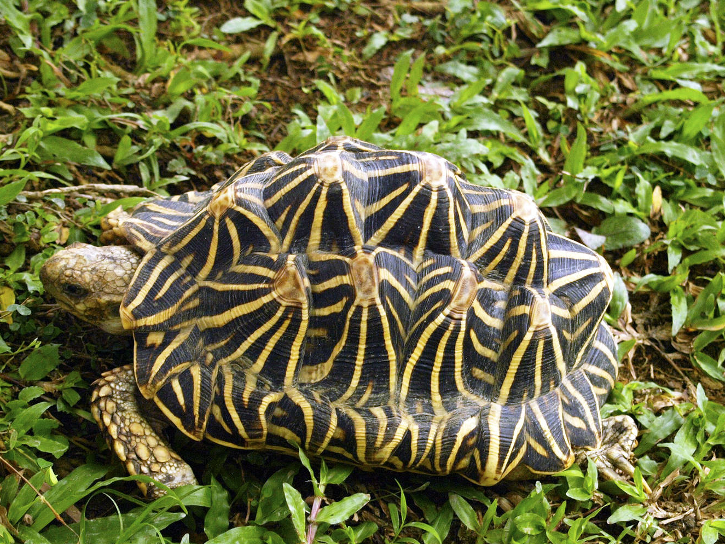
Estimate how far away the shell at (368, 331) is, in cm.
113.0
